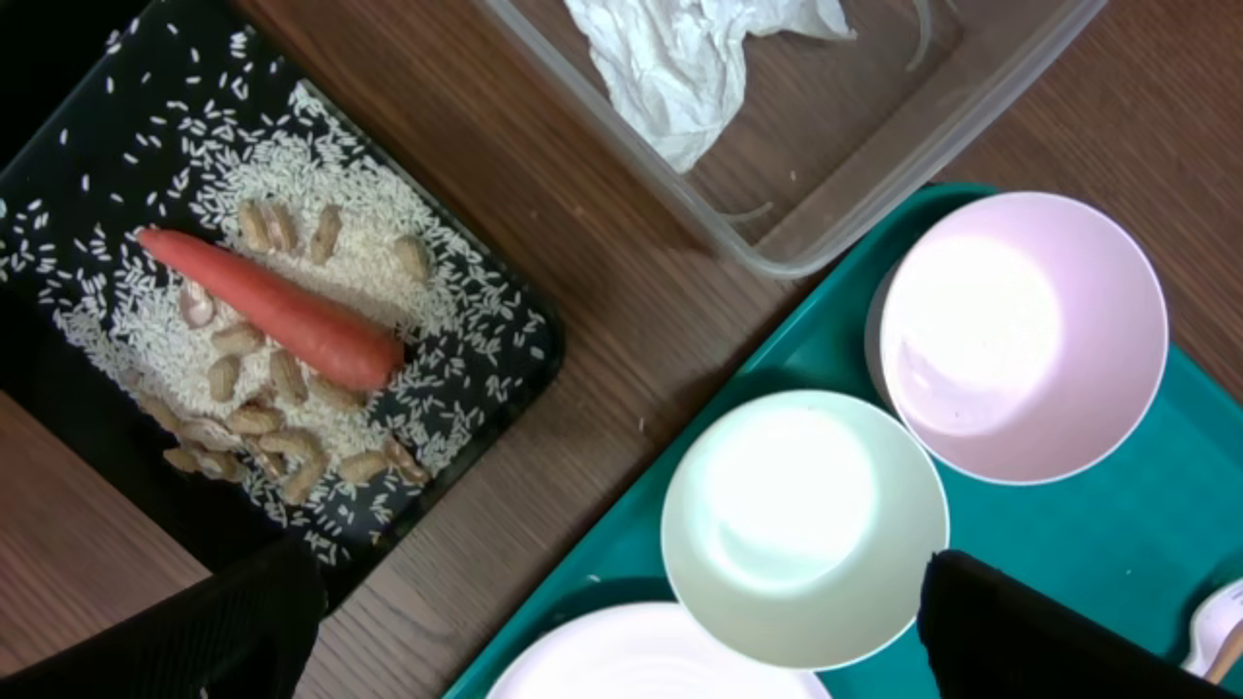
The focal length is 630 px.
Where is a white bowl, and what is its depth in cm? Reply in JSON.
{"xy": [805, 525], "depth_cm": 29.7}
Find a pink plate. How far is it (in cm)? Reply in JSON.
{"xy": [632, 651], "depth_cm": 30.6}
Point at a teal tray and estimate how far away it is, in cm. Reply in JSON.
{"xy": [1119, 536], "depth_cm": 30.7}
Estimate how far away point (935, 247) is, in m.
0.279
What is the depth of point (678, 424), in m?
0.307
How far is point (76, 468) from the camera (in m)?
0.309
